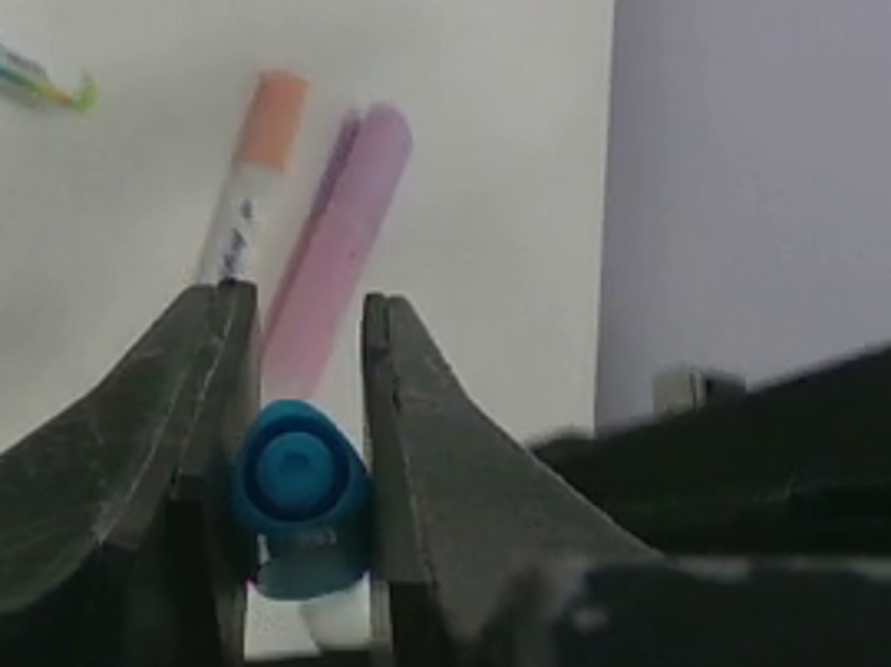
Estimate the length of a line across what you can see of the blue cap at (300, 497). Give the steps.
Actual size ≈ 1.7 cm
Endpoints: (300, 404), (300, 599)
Apparent size = 599 − 404 = 195 px
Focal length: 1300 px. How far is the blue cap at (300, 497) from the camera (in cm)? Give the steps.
Depth = focal length × actual size ÷ apparent size = 1300 × 1.7 ÷ 195 = 11.3 cm
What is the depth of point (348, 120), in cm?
42.3
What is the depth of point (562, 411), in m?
0.747
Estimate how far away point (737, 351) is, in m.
0.821
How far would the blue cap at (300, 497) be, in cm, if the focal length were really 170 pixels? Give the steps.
Depth = focal length × actual size ÷ apparent size = 170 × 1.7 ÷ 195 = 1.5 cm
